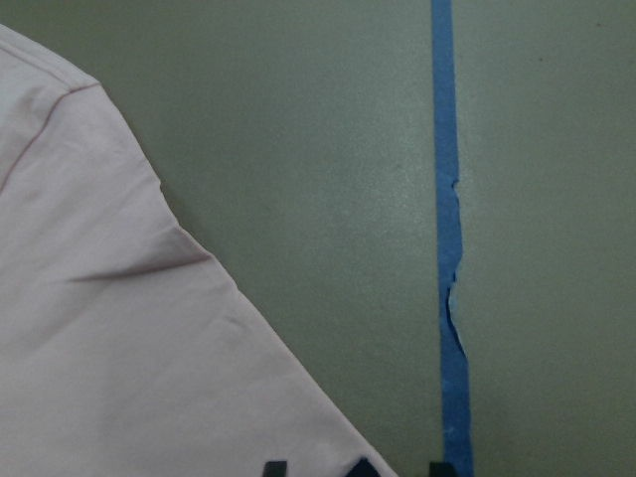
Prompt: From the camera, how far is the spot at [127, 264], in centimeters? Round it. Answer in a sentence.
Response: The distance between the lens and the spot at [127, 264] is 19 cm.

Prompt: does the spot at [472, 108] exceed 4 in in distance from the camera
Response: yes

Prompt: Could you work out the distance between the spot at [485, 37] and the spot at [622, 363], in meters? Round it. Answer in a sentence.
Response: The distance from the spot at [485, 37] to the spot at [622, 363] is 0.16 m.

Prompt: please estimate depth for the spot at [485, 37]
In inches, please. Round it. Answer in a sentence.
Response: The spot at [485, 37] sits 9 in from the camera.

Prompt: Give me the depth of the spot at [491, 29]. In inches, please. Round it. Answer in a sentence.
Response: The camera is separated from the spot at [491, 29] by 9 in.

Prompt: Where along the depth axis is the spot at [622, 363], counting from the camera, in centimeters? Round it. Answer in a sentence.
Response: The spot at [622, 363] lies at roughly 17 cm from the camera.

